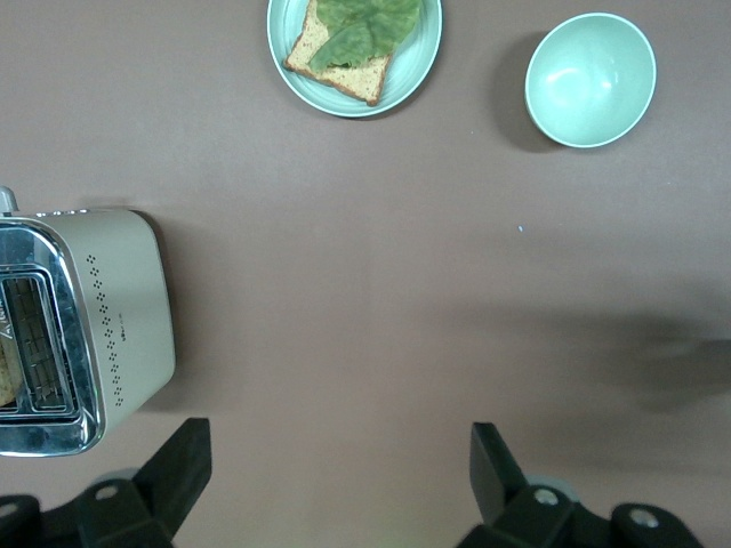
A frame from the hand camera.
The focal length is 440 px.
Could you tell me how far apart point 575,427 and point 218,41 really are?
68.6 cm

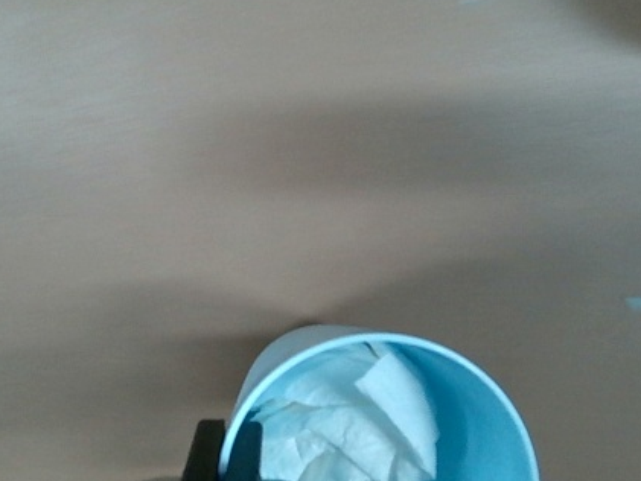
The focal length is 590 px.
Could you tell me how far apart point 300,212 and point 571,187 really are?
10.3 cm

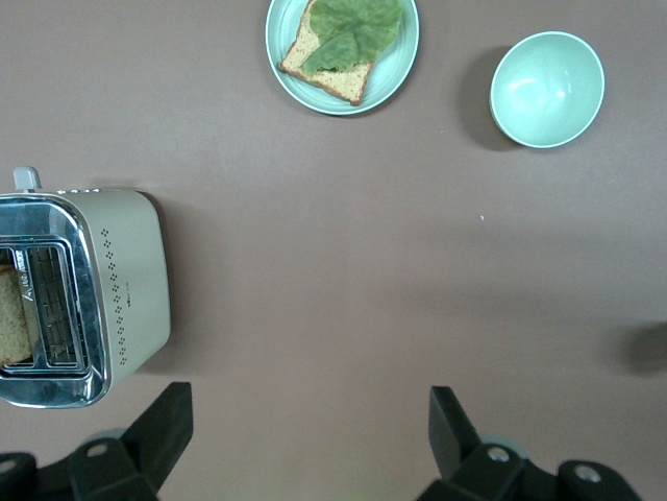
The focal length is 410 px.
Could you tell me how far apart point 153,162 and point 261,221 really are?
18.0 cm

